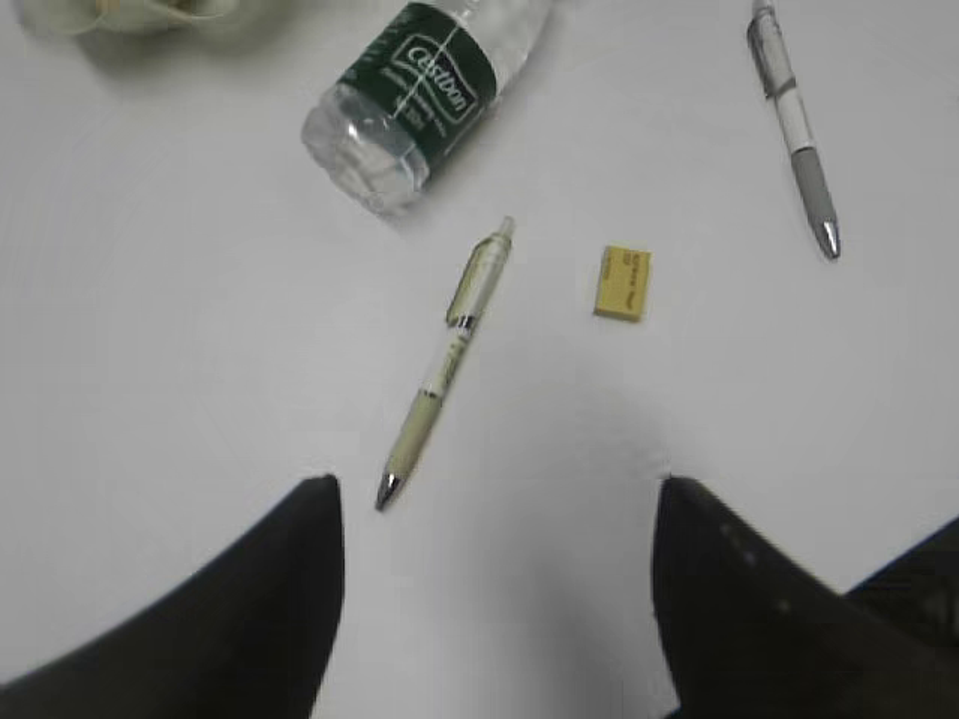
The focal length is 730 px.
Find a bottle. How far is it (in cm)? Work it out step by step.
Location: (381, 131)
Endpoints: (378, 39), (477, 119)
Apparent span = √((477 − 378)² + (119 − 39)²) = 127 px
Real span ≈ 5.6 cm
Depth = focal length × real span ÷ apparent span = 730 × 5.6 ÷ 127 = 32.2 cm
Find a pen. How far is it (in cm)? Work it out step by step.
Location: (487, 261)
Endpoints: (380, 509), (505, 219)
Apparent span = √((505 − 380)² + (509 − 219)²) = 316 px
Real span ≈ 14.7 cm
Depth = focal length × real span ÷ apparent span = 730 × 14.7 ÷ 316 = 34.0 cm
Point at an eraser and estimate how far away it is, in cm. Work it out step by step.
Location: (624, 280)
Endpoints: (618, 317), (629, 251)
Apparent span = √((629 − 618)² + (317 − 251)²) = 67 px
Real span ≈ 3.2 cm
Depth = focal length × real span ÷ apparent span = 730 × 3.2 ÷ 67 = 34.9 cm
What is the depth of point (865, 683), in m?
0.07
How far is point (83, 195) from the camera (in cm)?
37.2
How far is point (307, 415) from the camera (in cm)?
33.8
